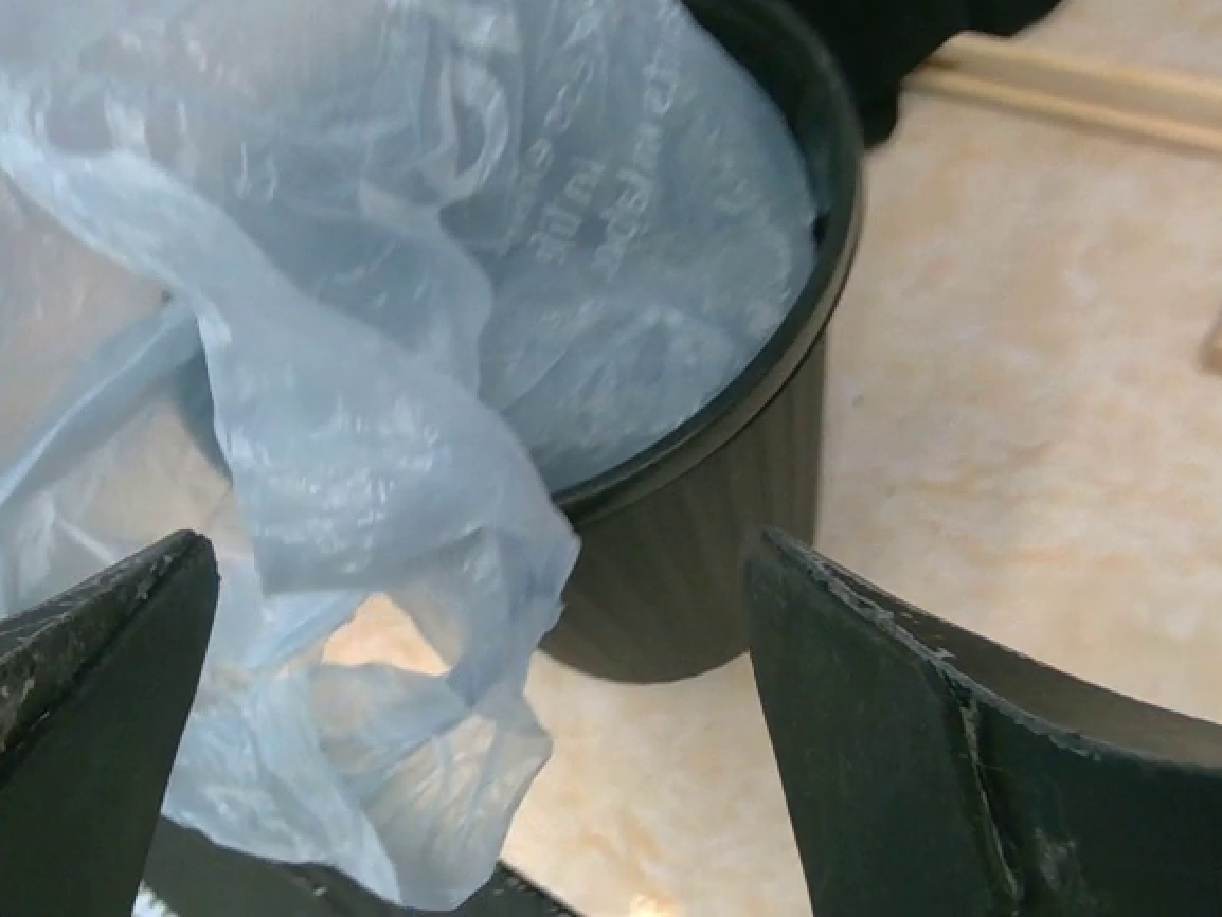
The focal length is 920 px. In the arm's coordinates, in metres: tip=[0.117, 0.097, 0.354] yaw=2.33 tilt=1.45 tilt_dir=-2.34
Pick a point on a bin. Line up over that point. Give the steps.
Bin: pixel (666, 513)
Where the gripper would land: (721, 839)
Gap right in the image ≈ 0.018 m, ignoring height (the point only appears left of the landing spot because of the viewpoint)
Gap up in the image ≈ 0.051 m
Image right, in the arm's axes = (cos(yaw), sin(yaw)) = (cos(2.33), sin(2.33)) = (-0.688, 0.725)
Image up, in the arm's axes = (-sin(yaw), cos(yaw)) = (-0.725, -0.688)
Move = gap right * image right + gap up * image up = 0.018 * (-0.688, 0.725) + 0.051 * (-0.725, -0.688) = (-0.049, -0.022) m
Goal = tip + move = (0.117, 0.097) + (-0.049, -0.022) = (0.068, 0.075) m
Distance to move = sqrt((-0.049)^2 + (-0.022)^2) = 0.054 m
Already lined up (within 0.02 m)? 0.054 >= 0.02, so no
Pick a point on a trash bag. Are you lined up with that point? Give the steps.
Trash bag: pixel (371, 234)
Where the gripper would land: (721, 839)
Gap right in the image ≈ -0.035 m
Gap up in the image ≈ 0.097 m
Image right, in the arm's axes = (cos(yaw), sin(yaw)) = (cos(2.33), sin(2.33)) = (-0.688, 0.725)
Image up, in the arm's axes = (-sin(yaw), cos(yaw)) = (-0.725, -0.688)
Move = gap right * image right + gap up * image up = -0.035 * (-0.688, 0.725) + 0.097 * (-0.725, -0.688) = (-0.046, -0.092) m
Goal = tip + move = (0.117, 0.097) + (-0.046, -0.092) = (0.071, 0.005) m
Distance to move = sqrt((-0.046)^2 + (-0.092)^2) = 0.103 m
Lined up (within 0.02 m)? 0.103 >= 0.02, so no
